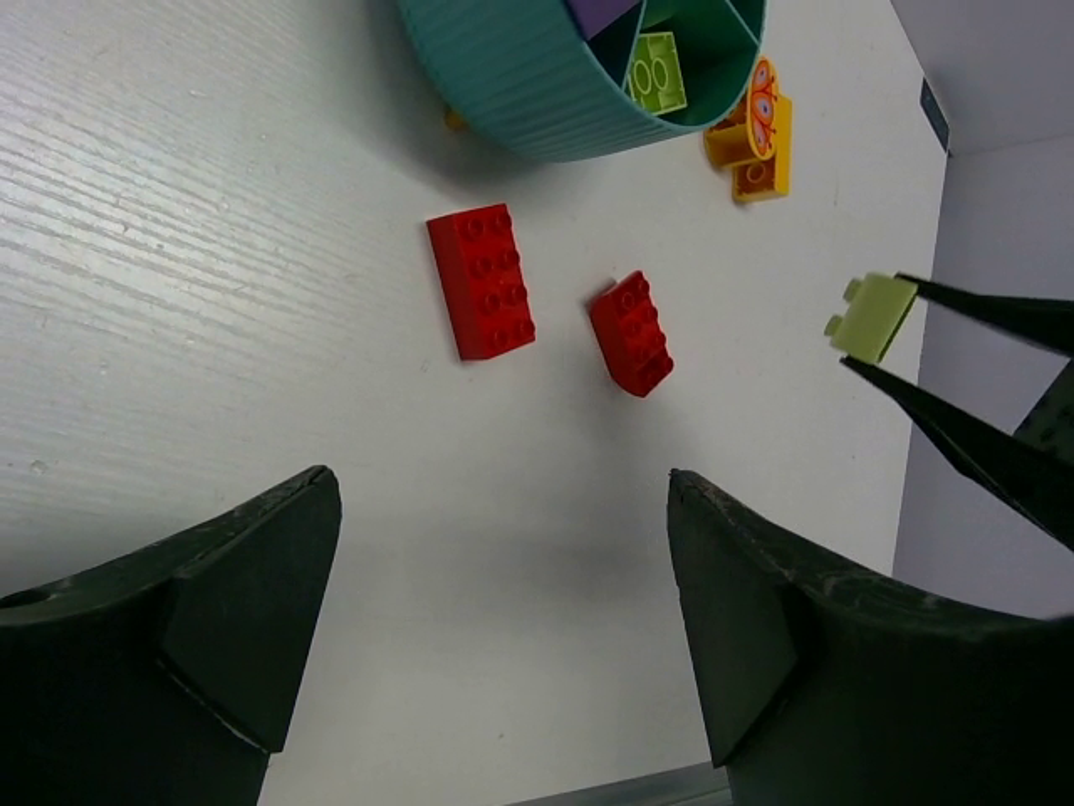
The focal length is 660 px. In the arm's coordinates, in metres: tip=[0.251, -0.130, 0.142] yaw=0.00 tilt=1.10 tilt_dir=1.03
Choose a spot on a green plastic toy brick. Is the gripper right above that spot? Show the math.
Green plastic toy brick: at (863, 334)
Where the gripper would land: (260, 450)
Error right in the image ≈ 0.172 m
Error up in the image ≈ 0.045 m
Image right, in the arm's axes = (cos(yaw), sin(yaw)) = (cos(0.00), sin(0.00)) = (1.000, 0.000)
Image up, in the arm's axes = (-sin(yaw), cos(yaw)) = (0.000, 1.000)
Move = error right × image right + error up × image up = 0.172 × (1.000, 0.000) + 0.045 × (0.000, 1.000) = (0.172, 0.045) m
New position = tip + move = (0.251, -0.130) + (0.172, 0.045) = (0.423, -0.085) m
Distance to move = √(0.172² + 0.045²) = 0.178 m
Lined up (within 0.02 m)? 0.178 ≥ 0.02, so no
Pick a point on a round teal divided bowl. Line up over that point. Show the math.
Round teal divided bowl: at (509, 62)
Where the gripper would land: (260, 450)
Error right in the image ≈ 0.059 m
Error up in the image ≈ 0.138 m
Image right, in the arm's axes = (cos(yaw), sin(yaw)) = (cos(0.00), sin(0.00)) = (1.000, 0.000)
Image up, in the arm's axes = (-sin(yaw), cos(yaw)) = (0.000, 1.000)
Move = error right × image right + error up × image up = 0.059 × (1.000, 0.000) + 0.138 × (0.000, 1.000) = (0.059, 0.138) m
New position = tip + move = (0.251, -0.130) + (0.059, 0.138) = (0.310, 0.008) m
Distance to move = √(0.059² + 0.138²) = 0.150 m
Lined up to begin with (within 0.02 m)? 0.150 ≥ 0.02, so no
